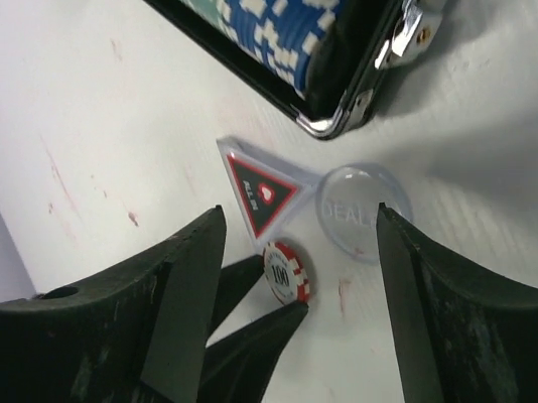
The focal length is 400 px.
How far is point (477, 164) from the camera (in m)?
0.148
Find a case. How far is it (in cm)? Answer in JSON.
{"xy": [389, 25], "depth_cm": 11.6}
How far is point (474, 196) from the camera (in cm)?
15.2
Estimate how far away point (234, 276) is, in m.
0.228
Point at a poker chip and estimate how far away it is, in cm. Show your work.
Pixel: (286, 276)
Edges: (274, 242), (295, 300)
Size in the image = √((295 − 274)² + (300 − 242)²) = 62 px
Physical size ≈ 3.6 cm
Depth = focal length × physical size / size in the image = 400 × 3.6 / 62 = 23.2 cm
